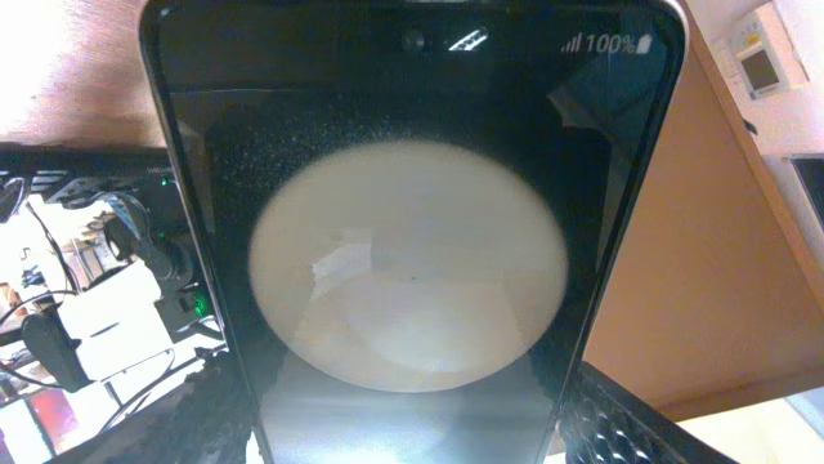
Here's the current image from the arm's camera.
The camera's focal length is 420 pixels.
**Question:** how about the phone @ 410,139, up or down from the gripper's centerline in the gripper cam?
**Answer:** Up.

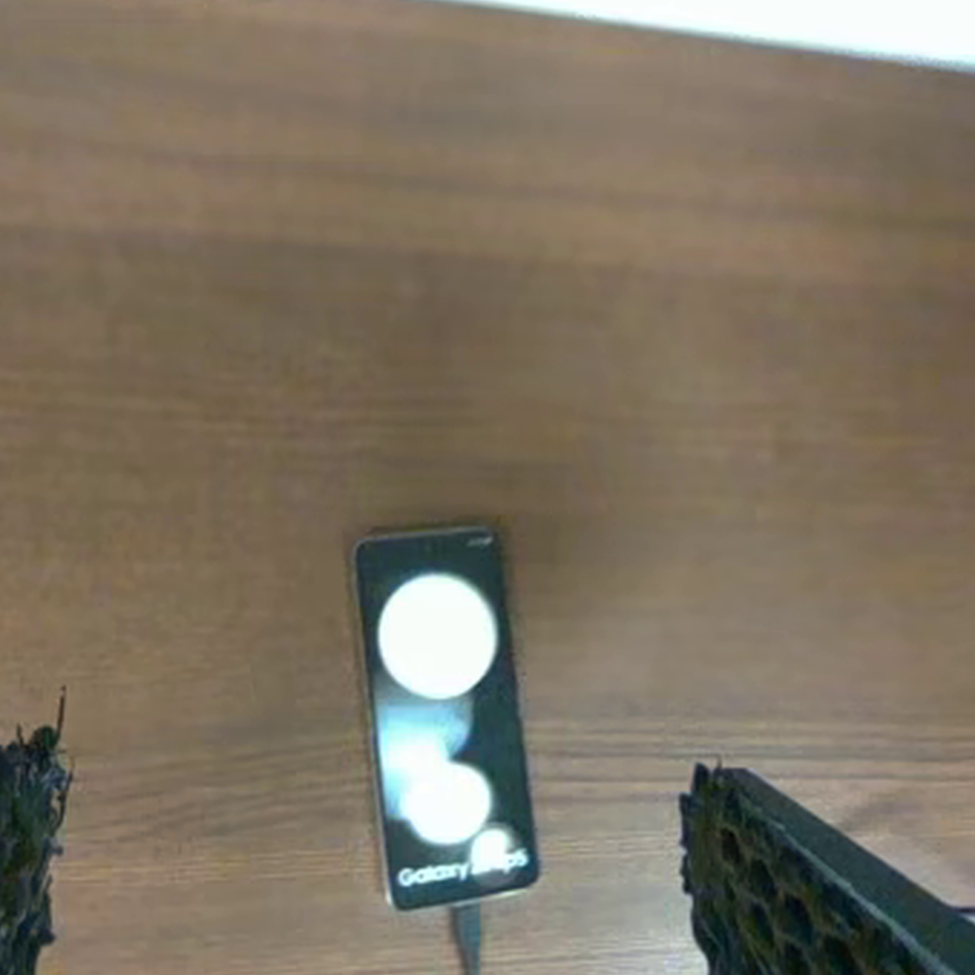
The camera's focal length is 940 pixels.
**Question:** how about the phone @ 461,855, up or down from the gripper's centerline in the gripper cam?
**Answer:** Down.

